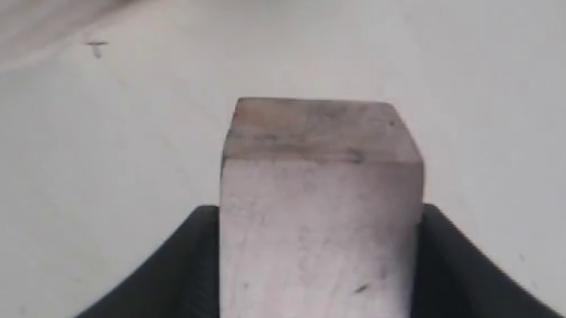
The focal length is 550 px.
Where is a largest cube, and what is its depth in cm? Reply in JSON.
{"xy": [322, 181], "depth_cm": 9.1}
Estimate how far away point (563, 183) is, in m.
0.19
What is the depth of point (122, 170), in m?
0.20
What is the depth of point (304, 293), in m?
0.10
